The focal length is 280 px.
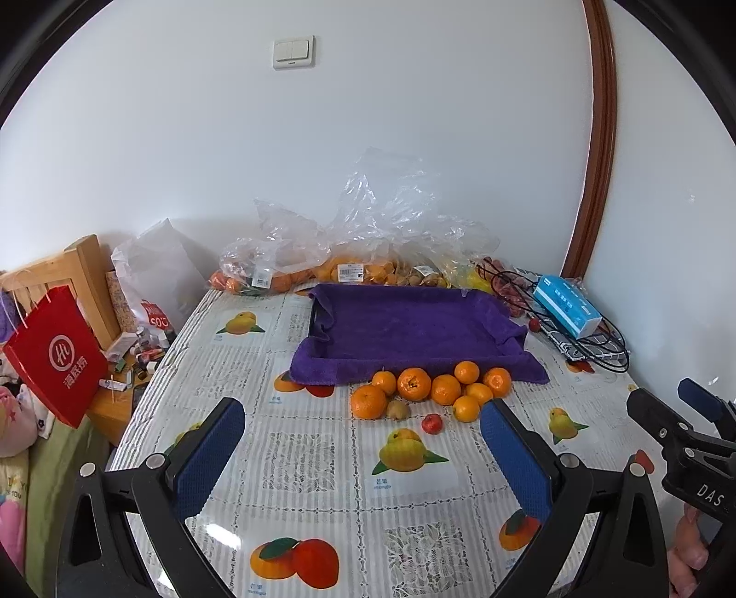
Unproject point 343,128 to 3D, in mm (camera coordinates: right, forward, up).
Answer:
(-45, 512, 413)

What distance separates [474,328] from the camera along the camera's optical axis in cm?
49.1

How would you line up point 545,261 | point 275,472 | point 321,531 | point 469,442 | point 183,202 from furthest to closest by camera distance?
point 545,261 > point 183,202 > point 469,442 > point 275,472 > point 321,531

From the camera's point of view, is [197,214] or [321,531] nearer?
[321,531]

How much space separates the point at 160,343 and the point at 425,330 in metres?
0.626

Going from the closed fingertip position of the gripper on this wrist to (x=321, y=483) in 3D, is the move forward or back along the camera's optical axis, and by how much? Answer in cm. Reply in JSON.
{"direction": "forward", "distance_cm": 12.4}

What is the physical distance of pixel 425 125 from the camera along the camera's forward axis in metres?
0.509

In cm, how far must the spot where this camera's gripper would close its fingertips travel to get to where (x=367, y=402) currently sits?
19.9

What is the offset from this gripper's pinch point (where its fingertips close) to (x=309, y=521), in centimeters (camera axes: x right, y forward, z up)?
(-5.3, 8.8, -16.2)

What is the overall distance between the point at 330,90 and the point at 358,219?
0.333m

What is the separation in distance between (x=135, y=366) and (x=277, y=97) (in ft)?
2.417

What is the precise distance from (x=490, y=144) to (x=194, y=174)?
71.8cm

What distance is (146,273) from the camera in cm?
48.5

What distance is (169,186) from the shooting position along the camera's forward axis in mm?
542

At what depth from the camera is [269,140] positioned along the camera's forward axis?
514 mm

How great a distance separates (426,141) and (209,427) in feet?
2.149

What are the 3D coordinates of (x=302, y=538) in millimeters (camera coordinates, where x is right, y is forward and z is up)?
(-58, 203, -207)

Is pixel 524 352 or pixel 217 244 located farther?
pixel 217 244

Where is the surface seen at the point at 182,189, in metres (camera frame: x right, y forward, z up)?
(-0.461, 0.553, 0.328)

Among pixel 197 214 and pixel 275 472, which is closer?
pixel 275 472

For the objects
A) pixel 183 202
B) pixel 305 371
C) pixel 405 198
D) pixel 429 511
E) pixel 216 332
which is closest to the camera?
pixel 429 511

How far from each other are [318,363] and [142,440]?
26.6cm

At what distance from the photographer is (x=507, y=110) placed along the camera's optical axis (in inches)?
18.49

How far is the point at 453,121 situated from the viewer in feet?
1.643

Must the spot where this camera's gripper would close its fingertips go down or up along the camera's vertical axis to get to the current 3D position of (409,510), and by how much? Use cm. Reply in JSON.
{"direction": "down", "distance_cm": 15.7}

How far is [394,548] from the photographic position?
200mm

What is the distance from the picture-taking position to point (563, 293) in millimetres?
490
